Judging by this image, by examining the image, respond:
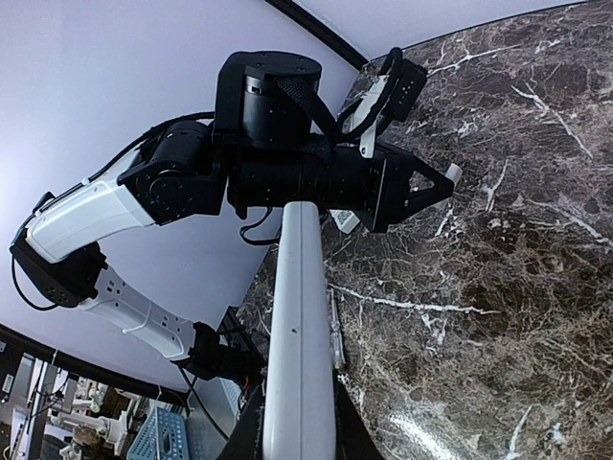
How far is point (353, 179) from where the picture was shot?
0.26 m

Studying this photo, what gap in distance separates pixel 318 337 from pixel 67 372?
3.139 ft

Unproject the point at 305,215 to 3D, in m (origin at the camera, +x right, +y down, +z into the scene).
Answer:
(0.003, -0.007, 0.139)

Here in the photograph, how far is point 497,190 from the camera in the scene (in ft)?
1.06

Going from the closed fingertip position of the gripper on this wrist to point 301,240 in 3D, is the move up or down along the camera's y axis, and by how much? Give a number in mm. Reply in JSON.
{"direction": "up", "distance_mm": 48}

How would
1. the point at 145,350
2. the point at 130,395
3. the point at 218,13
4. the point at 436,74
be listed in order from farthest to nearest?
the point at 130,395 → the point at 145,350 → the point at 218,13 → the point at 436,74

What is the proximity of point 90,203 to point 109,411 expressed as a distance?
1.36 m

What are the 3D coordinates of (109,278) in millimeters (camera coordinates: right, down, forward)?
(-255, 65, 394)

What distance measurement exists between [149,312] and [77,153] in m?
0.39

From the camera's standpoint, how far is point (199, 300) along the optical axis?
735mm

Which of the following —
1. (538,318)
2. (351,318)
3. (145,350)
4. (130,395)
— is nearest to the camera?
(538,318)

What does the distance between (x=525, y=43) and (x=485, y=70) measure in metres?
0.08

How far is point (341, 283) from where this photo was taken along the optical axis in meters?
0.49

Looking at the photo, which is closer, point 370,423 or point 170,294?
point 370,423

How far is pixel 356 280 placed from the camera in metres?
0.46

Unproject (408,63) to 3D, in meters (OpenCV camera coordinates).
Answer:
(0.091, -0.136, 0.234)

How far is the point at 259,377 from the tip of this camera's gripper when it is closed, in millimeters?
497

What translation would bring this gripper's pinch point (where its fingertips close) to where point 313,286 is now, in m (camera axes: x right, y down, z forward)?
(0.005, -0.035, 0.008)

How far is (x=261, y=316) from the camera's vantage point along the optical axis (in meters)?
0.63

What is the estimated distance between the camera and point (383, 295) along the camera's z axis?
1.331ft

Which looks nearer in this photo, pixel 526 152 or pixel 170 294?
pixel 526 152

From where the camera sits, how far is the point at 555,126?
0.28m

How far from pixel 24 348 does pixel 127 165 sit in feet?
2.18

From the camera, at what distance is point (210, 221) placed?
0.71 meters

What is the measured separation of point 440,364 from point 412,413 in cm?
6.0

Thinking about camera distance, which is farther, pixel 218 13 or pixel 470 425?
pixel 218 13

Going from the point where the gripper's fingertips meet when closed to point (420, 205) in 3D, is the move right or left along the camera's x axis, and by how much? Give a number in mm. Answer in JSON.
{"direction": "right", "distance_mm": 113}
